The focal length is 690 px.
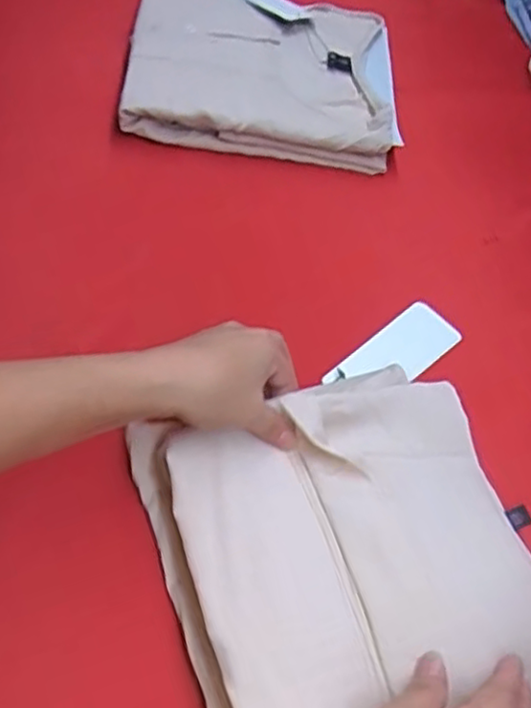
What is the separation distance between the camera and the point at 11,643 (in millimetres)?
410

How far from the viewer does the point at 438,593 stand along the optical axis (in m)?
0.424

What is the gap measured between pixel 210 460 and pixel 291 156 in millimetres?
332

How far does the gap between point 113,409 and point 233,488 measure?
0.100 metres

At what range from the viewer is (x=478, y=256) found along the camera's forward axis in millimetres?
635

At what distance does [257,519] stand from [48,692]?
16.2cm

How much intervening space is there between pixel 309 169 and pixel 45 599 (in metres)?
0.437

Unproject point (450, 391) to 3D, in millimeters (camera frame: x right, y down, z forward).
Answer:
(134, 28, 508)

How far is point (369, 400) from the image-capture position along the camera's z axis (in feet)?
1.598

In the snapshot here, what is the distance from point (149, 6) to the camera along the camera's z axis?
681 mm

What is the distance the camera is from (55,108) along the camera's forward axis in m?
0.672

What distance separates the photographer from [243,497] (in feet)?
1.404

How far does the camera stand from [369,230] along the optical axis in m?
0.647

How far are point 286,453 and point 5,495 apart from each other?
0.621 feet

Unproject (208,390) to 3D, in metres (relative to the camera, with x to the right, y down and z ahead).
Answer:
(-0.033, 0.021, 0.390)

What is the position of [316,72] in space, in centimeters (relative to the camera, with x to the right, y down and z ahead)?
(4.8, -27.3, 69.0)

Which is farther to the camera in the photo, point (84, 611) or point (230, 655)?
point (84, 611)

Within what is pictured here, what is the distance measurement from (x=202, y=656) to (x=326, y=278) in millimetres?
359

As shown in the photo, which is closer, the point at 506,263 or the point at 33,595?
the point at 33,595

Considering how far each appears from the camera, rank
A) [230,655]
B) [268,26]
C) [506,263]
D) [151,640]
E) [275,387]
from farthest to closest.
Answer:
[268,26]
[506,263]
[275,387]
[151,640]
[230,655]

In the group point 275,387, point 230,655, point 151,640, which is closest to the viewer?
point 230,655

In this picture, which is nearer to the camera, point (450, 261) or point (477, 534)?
point (477, 534)

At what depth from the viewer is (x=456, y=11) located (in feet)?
2.731
